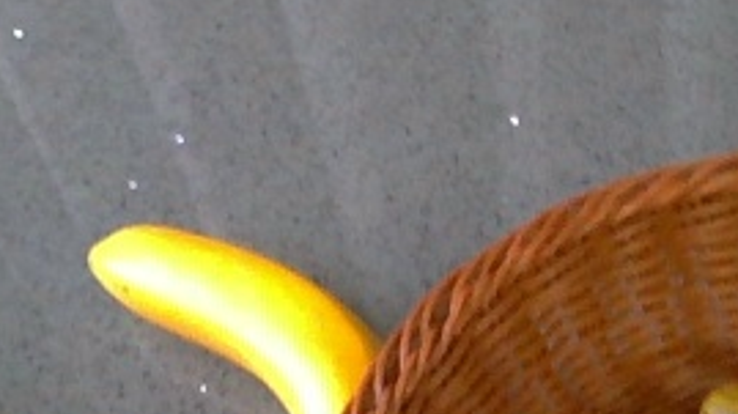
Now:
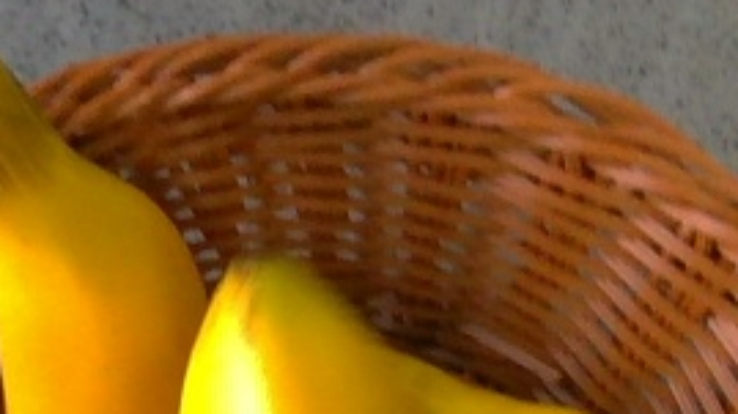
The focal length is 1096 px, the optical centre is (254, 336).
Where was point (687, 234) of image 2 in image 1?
out of view
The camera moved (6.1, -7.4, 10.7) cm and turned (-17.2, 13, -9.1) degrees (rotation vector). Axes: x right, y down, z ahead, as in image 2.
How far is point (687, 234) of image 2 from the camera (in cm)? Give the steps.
Match in image 1: out of view, so can't triangulate
Depth by eye ~ 19.6 cm
